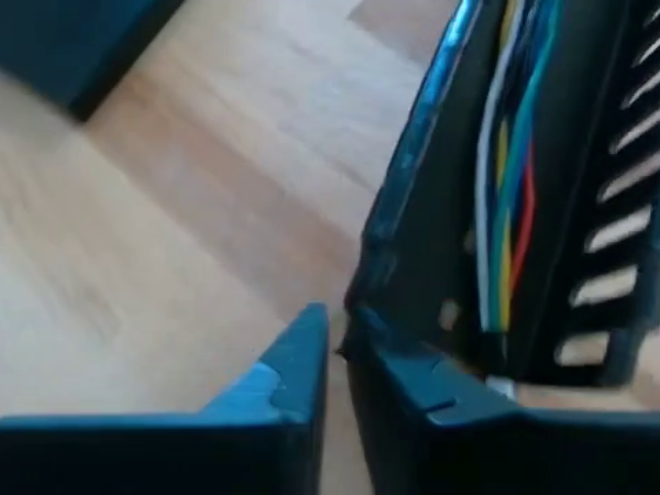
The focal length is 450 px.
The camera's distance to the point at (334,465) is greater than its distance to the point at (446,366) by 4 cm.
The point at (600,376) and the point at (334,465) are 6 cm apart.
The z-distance from the camera to the point at (270,22) is 15 cm.
From where the picture was taken, the point at (410,95) is about 14 cm away.
The depth of the point at (473,202) is 12 cm.
Looking through the camera, the point at (514,377) is about 11 cm away.
From the point at (514,377) to the point at (270,22) it is 13 cm.
